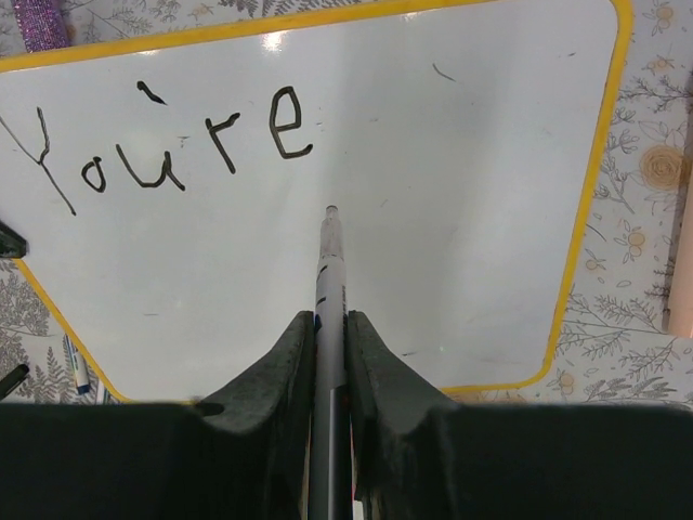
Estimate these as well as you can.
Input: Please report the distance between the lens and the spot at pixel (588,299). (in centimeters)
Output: ~39.0 centimetres
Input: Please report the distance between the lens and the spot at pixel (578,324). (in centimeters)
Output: ~38.9 centimetres
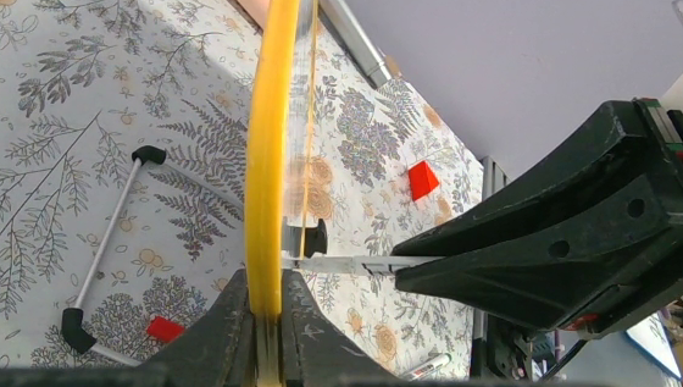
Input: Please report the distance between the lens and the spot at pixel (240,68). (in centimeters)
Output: ~50.4 centimetres
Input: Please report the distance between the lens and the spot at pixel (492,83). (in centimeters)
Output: ~82.0 centimetres
